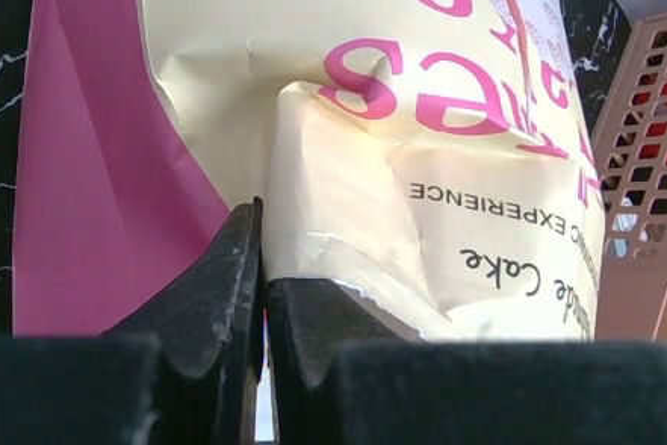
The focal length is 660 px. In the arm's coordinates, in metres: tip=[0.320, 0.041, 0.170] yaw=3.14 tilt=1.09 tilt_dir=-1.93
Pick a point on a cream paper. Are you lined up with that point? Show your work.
Cream paper: pixel (351, 23)
Spot straight below the gripper: (262, 221)
Error right in the image ≈ 0.007 m
Error up in the image ≈ 0.041 m
Image right, in the arm's axes = (cos(yaw), sin(yaw)) = (cos(3.14), sin(3.14)) = (-1.000, 0.002)
Image up, in the arm's axes = (-sin(yaw), cos(yaw)) = (-0.002, -1.000)
Move = error right × image right + error up × image up = 0.007 × (-1.000, 0.002) + 0.041 × (-0.002, -1.000) = (-0.007, -0.041) m
New position = tip + move = (0.320, 0.041) + (-0.007, -0.041) = (0.313, 0.000) m
Distance to move = √((-0.007)² + (-0.041)²) = 0.042 m
Lined up (within 0.02 m)? 0.042 ≥ 0.02, so no
